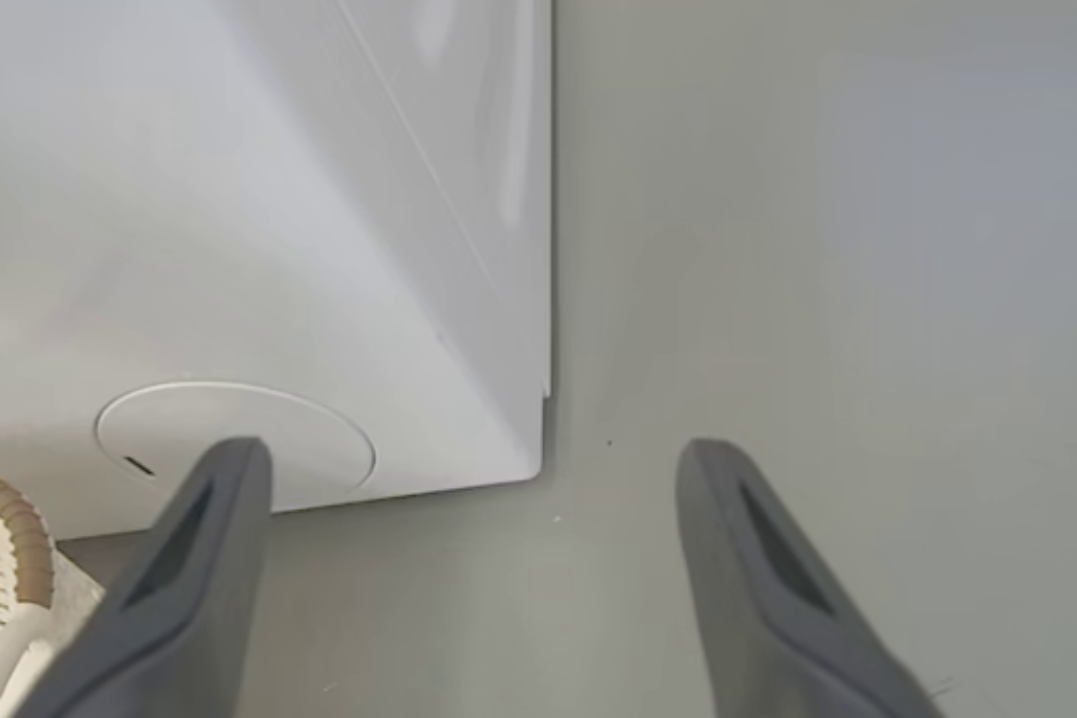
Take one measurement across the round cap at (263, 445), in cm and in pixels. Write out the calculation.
Physical span ≈ 10.9 cm
Endpoints: (92, 431), (377, 455)
Apparent span = sqrt((377 - 92)^2 + (455 - 431)^2) = 286 px
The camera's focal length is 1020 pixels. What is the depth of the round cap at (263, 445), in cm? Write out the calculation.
Distance = focal length * physical span / apparent span = 1020 * 10.9 / 286 = 38.9 cm
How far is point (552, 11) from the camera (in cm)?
57.3
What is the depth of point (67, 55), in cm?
23.5
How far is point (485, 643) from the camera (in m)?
0.403
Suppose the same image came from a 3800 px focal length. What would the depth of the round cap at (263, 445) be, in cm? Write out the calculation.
Distance = focal length * physical span / apparent span = 3800 * 10.9 / 286 = 144.8 cm
